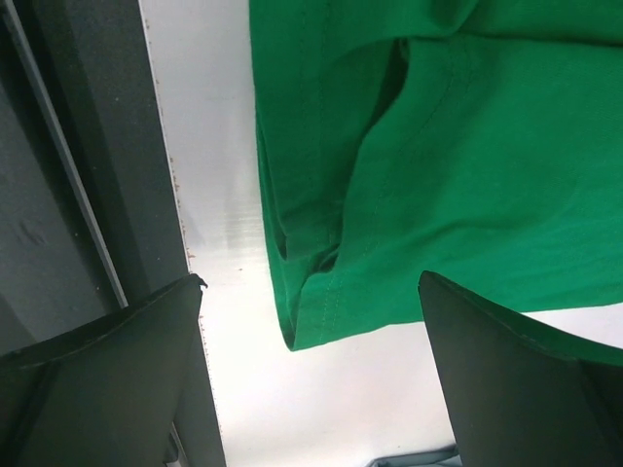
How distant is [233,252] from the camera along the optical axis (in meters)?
0.168

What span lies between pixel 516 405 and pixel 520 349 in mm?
13

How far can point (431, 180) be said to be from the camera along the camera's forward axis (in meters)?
0.146

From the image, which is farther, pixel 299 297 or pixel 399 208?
pixel 299 297

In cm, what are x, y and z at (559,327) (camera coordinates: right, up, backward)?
(18.1, -6.5, -27.6)

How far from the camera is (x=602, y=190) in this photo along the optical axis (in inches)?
6.40

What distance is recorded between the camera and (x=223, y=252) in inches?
6.59

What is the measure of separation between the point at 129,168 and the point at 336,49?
0.285 ft

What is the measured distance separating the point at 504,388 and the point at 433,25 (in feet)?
0.306

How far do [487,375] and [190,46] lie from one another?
120 millimetres

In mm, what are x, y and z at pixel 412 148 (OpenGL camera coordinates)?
(35, 31, -131)

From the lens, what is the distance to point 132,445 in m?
0.093

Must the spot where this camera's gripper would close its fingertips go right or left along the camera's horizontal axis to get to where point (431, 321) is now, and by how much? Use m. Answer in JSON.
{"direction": "right", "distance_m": 0.044}

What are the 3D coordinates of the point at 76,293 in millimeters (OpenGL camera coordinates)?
(-104, -24, -165)

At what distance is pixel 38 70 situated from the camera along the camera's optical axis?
11.3cm

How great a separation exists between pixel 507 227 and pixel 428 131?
7.7 centimetres

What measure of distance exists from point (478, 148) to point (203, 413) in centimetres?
25.0

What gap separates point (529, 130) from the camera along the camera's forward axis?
0.133m

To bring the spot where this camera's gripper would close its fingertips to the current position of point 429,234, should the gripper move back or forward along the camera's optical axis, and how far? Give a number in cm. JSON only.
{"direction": "forward", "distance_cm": 2.4}

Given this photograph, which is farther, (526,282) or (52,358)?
(526,282)

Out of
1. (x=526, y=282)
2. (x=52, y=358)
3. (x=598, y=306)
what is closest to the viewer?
(x=52, y=358)

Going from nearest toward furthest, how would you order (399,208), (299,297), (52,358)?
(52,358)
(399,208)
(299,297)

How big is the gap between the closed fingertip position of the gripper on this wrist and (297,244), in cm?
1.6

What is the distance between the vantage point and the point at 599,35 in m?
0.118

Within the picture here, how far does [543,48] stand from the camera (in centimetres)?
11.3

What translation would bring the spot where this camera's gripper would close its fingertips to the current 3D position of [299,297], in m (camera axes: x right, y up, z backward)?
(-0.005, -0.011, -0.036)

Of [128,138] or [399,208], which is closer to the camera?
[128,138]
